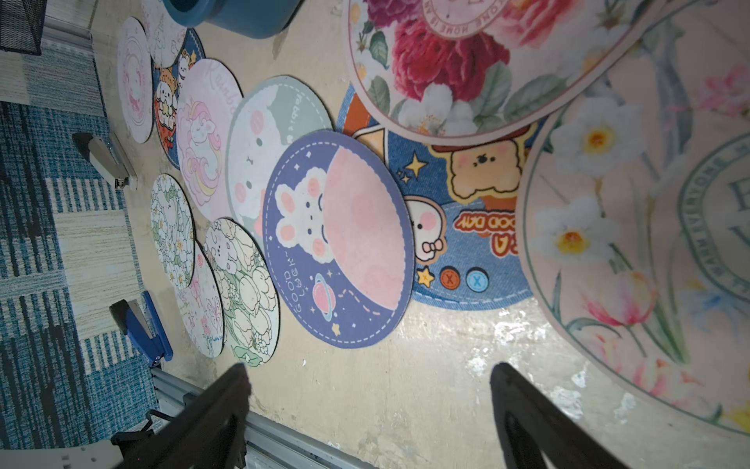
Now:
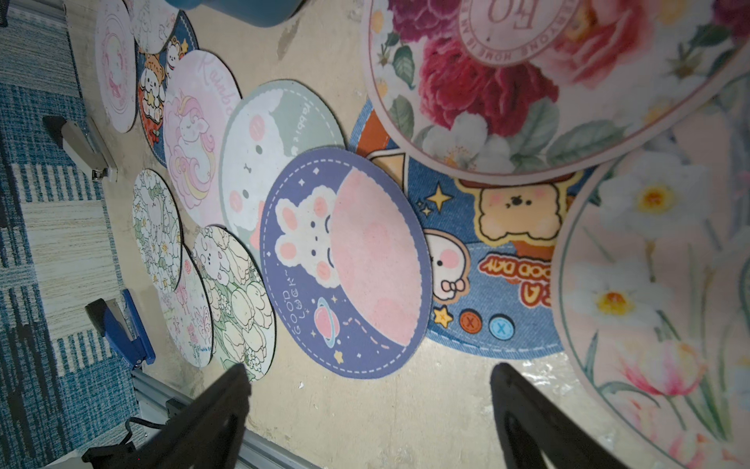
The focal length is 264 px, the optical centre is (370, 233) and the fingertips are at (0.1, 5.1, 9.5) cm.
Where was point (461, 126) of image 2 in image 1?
[429, 96]
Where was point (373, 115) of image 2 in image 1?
[355, 97]
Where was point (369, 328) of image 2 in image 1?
[362, 297]
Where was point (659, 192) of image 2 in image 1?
[601, 133]
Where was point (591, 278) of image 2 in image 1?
[550, 222]
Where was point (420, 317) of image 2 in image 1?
[405, 279]
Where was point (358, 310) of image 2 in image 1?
[351, 281]
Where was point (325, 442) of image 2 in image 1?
[328, 416]
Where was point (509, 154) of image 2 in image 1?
[472, 116]
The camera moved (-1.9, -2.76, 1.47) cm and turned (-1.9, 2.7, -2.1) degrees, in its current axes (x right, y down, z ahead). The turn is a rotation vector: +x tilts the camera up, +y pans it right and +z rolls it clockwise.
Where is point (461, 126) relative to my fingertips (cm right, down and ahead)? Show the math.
In image 1: (429, 96)
Lens distortion: small
With the camera's turn undone = (429, 96) rotated by (1.9, -2.7, 2.1) degrees = (422, 88)
Disparity in x = 422 - 461 = -39 px
Pixels from centre = 422 - 370 = 52 px
Depth = (focal length * move right - pixels from centre * move ahead) / disparity = (264 * (-1.9) - 52 * 1.47) / (-39) = (-501.6 - 76.44) / (-39) = -578.04 / (-39) = 14.8 cm
Right of the camera ~ 5.1 cm
Down from the camera ~ -5.6 cm
Offset = (right, down, depth) - fingertips = (5.1, -5.6, 14.8) - (0.1, 5.1, 9.5) = (5.0, -10.7, 5.3) cm
Between the fingers? no
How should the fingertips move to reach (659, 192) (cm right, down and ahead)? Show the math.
In image 1: (601, 133)
Lens distortion: small
With the camera's turn undone = (601, 133) rotated by (1.9, -2.7, 2.1) degrees = (586, 135)
Disparity in x = 586 - 659 = -73 px
Pixels from centre = 586 - 370 = 216 px
Depth = (focal length * move right - pixels from centre * move ahead) / disparity = (264 * (-1.9) - 216 * 1.47) / (-73) = (-501.6 - 317.52) / (-73) = -819.12 / (-73) = 11.2 cm
Right of the camera = (x - centre x) * depth / focal length = (659 - 370) * 11.2 / 264 = 12.3 cm
Down from the camera = (y - centre y) * depth / focal length = (192 - 233) * 11.2 / 264 = -1.7 cm
Offset = (right, down, depth) - fingertips = (12.3, -1.7, 11.2) - (0.1, 5.1, 9.5) = (12.2, -6.8, 1.7) cm
Between the fingers? no
